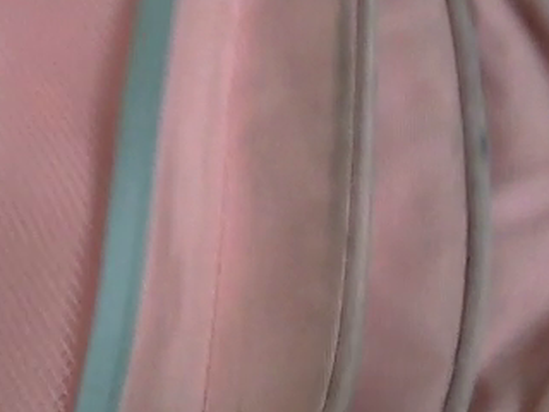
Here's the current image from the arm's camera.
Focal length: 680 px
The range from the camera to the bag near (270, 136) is 15.4 centimeters.
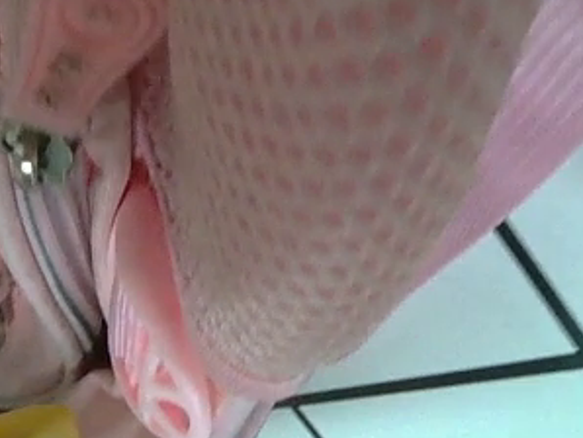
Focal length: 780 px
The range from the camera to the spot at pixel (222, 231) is 9.0 centimeters.
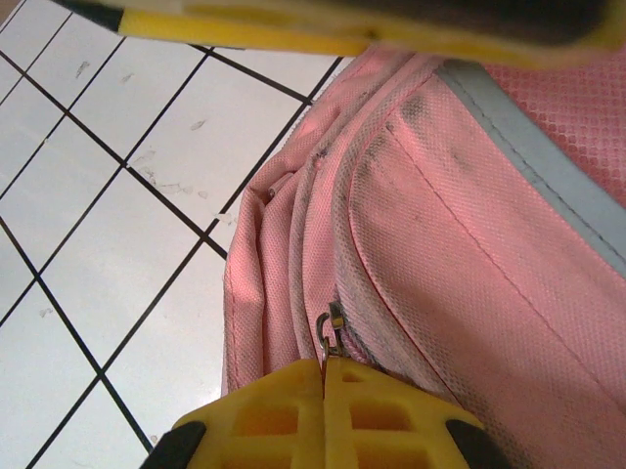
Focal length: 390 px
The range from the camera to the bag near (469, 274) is 9.0 centimeters.
